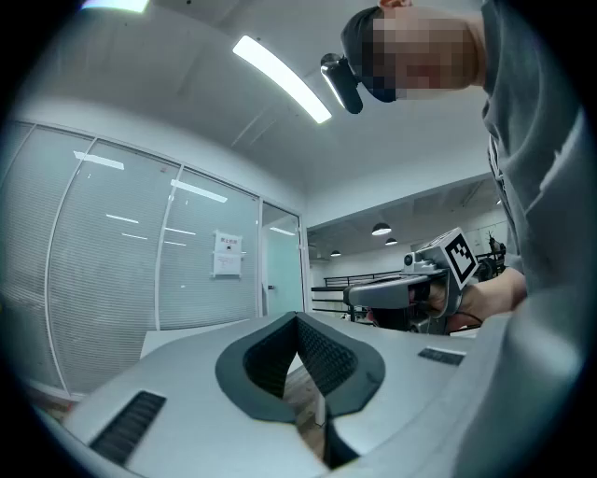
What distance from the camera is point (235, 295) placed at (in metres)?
1.424

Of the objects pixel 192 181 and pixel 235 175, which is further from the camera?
pixel 235 175

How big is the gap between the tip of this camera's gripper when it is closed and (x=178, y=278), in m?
1.484

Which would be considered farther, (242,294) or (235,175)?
(235,175)

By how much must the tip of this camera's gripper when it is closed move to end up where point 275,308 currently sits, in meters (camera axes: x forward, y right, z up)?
(1.724, -0.355, -0.928)

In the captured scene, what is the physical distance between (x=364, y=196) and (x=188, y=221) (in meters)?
2.527

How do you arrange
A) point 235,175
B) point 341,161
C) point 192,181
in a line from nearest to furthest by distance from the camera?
point 192,181 < point 235,175 < point 341,161

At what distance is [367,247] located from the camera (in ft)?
18.303

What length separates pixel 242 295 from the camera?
1493 millimetres

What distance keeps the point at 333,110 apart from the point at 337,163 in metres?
1.057

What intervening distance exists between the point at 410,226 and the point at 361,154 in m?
4.575

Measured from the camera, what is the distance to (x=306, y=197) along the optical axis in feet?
9.728

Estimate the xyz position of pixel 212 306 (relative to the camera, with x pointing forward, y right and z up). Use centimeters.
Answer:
(120.1, -88.8, -68.7)

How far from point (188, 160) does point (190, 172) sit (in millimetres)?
158

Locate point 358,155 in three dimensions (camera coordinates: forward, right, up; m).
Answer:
(2.390, 1.130, 1.617)

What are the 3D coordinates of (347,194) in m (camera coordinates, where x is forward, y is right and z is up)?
(2.440, 0.859, 0.804)

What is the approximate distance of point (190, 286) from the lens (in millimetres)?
1096

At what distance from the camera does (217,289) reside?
1.293 m

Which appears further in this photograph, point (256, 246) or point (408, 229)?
point (408, 229)

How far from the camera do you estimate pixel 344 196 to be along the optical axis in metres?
2.464

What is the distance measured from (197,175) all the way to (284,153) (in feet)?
5.804

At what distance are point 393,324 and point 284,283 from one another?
205.4 centimetres

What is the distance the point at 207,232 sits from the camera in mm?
1337

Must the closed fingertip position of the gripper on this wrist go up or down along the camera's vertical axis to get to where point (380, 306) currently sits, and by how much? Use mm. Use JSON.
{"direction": "down", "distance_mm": 25}

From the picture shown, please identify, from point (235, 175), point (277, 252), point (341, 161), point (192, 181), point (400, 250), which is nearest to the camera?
point (192, 181)

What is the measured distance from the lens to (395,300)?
13.4cm

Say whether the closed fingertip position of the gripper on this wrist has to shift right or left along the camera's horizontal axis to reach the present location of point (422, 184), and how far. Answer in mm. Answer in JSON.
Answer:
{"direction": "right", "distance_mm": 1763}
